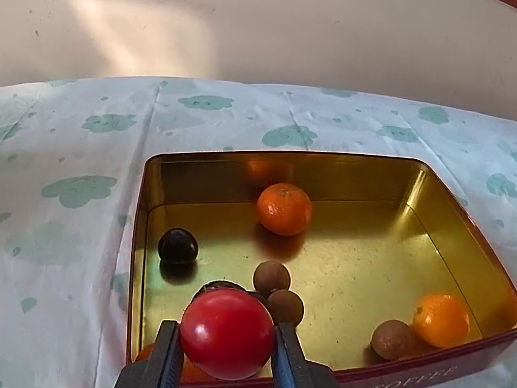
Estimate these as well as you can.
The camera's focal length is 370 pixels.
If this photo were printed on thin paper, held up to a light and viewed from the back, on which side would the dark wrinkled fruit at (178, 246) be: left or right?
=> right
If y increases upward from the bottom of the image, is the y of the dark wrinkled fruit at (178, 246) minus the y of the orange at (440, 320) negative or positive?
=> positive
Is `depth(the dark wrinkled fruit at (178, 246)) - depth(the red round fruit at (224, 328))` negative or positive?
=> positive
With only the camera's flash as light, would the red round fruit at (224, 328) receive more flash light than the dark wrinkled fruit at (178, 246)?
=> yes
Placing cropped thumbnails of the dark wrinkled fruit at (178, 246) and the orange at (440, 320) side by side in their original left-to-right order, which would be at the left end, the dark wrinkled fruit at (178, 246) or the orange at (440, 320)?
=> the dark wrinkled fruit
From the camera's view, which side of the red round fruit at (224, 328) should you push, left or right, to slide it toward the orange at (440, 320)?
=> left
